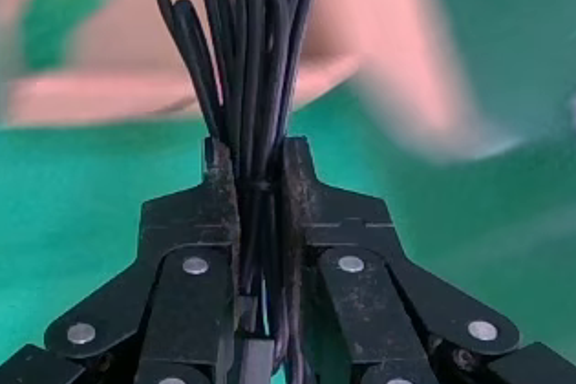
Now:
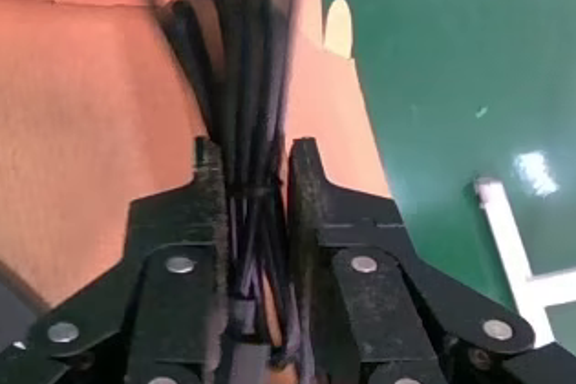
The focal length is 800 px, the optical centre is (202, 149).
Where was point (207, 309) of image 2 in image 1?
on the gripper
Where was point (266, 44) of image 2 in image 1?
on the gripper
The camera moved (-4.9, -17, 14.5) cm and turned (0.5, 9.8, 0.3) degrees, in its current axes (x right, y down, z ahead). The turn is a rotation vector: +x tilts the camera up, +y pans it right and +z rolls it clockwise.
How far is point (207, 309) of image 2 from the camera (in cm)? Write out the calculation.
In image 1: it moves with the camera, so can't triangulate
Estimated depth: about 10.2 cm
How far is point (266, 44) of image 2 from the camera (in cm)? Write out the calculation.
In image 1: it moves with the camera, so can't triangulate
Estimated depth: about 15.0 cm
